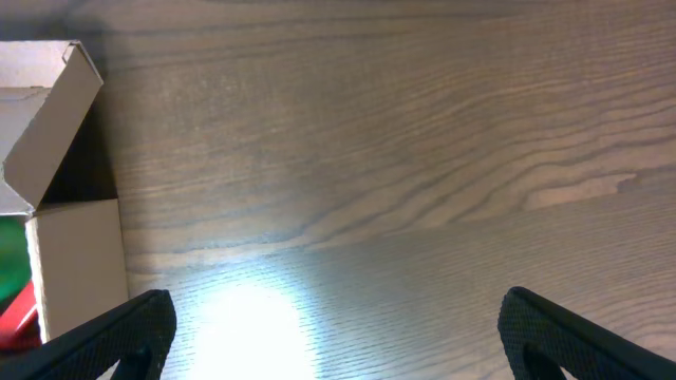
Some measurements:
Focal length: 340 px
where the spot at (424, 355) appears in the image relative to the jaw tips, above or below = below
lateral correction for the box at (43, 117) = left
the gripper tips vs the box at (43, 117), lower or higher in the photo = lower
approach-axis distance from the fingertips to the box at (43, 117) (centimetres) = 15.5
